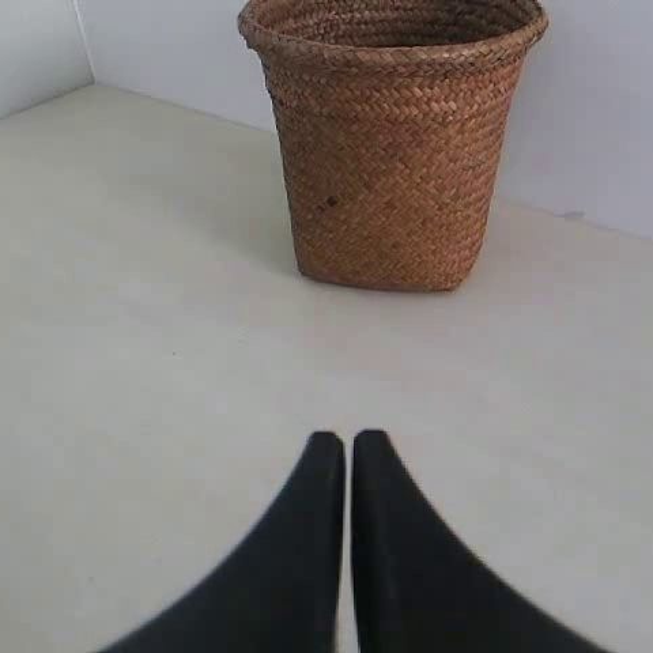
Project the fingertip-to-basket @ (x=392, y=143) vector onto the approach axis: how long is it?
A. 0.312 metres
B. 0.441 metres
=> B.
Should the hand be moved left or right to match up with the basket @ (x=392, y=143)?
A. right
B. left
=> A.
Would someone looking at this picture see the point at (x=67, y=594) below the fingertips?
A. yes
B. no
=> A.
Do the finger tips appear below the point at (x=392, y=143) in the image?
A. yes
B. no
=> A.
